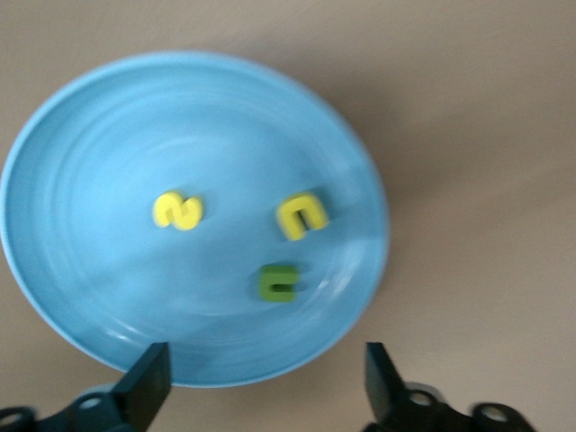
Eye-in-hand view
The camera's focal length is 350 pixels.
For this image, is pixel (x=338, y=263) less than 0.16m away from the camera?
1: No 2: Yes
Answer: 1
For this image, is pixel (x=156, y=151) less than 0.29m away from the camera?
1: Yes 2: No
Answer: 1
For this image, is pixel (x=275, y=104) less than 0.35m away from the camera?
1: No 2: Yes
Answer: 2
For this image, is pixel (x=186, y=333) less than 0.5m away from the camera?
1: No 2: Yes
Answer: 2
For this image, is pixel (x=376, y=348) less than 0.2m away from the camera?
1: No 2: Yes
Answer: 2
